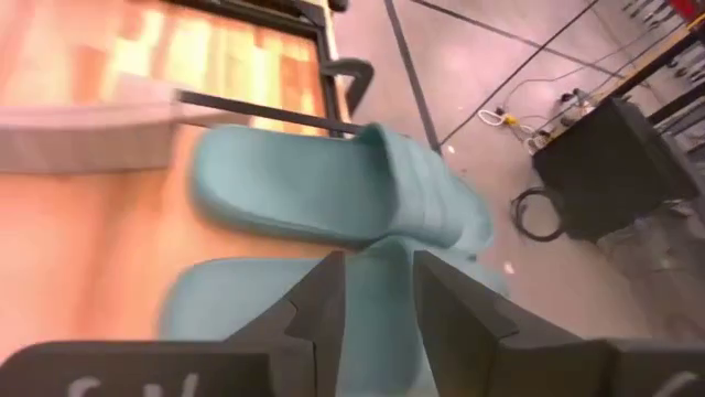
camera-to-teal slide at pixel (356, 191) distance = 28.9 cm
